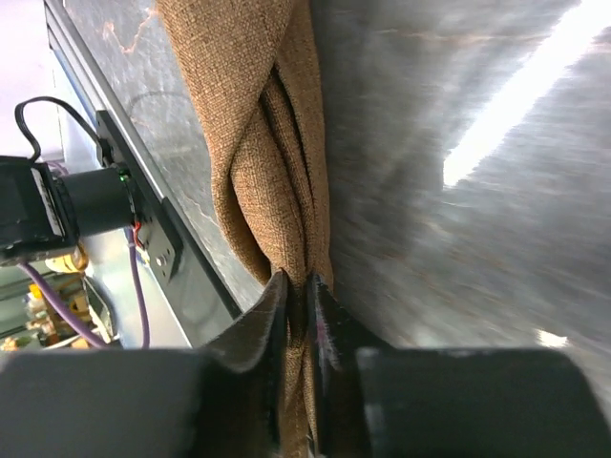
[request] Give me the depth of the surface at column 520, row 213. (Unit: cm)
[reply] Roughly 11 cm.
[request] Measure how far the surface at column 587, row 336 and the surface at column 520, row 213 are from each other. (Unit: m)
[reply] Roughly 0.04 m.
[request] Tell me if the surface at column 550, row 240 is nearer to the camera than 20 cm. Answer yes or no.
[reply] Yes.
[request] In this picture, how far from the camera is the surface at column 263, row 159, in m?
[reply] Roughly 0.14 m.
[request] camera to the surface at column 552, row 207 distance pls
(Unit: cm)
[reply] Roughly 11 cm.
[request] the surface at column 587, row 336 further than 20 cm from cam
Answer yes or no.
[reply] No.
